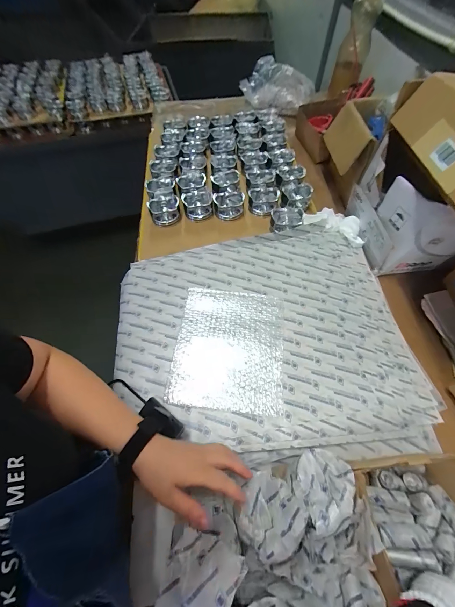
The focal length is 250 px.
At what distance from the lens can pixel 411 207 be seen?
484mm

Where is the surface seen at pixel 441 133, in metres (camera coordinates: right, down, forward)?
(0.340, -0.271, 0.403)

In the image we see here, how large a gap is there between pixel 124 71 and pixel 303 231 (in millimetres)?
1605

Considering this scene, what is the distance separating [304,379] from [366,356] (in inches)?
5.24

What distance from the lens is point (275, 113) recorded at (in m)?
0.925

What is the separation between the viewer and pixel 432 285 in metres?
0.604

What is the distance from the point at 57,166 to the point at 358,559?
1851 mm

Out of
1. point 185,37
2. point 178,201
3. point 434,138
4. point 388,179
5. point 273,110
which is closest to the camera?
point 434,138

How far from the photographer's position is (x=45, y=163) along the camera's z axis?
4.440 feet

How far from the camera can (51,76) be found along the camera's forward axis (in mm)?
1347

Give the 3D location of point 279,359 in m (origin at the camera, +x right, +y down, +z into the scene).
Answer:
(0.099, 0.107, 0.483)

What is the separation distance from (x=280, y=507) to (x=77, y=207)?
6.198 ft

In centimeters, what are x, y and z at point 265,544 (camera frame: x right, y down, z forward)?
(4.5, 29.1, 30.5)

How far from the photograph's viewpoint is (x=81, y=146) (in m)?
1.321

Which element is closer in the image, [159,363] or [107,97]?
[159,363]

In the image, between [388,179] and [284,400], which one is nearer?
[284,400]

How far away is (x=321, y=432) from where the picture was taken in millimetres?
421

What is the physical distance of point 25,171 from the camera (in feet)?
4.560

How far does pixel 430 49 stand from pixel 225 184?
0.947m

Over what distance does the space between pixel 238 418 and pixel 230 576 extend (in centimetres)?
18.5

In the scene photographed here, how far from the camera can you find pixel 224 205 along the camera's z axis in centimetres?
68.5

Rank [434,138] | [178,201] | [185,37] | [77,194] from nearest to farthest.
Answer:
[434,138], [178,201], [77,194], [185,37]
